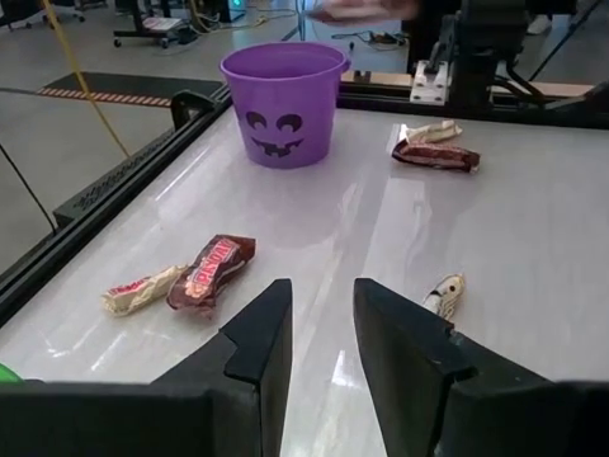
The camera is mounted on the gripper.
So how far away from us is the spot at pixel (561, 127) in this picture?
58.0 centimeters
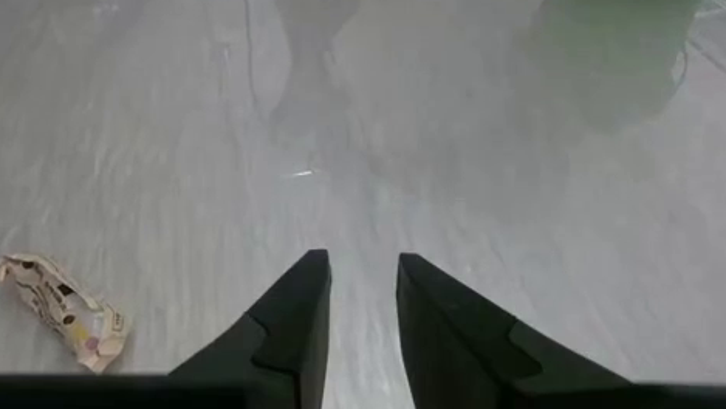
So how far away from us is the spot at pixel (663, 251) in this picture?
25.9 centimeters
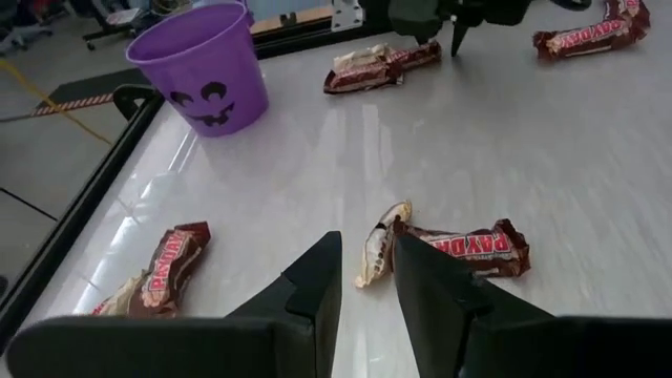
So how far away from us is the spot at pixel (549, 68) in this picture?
37.6 centimeters
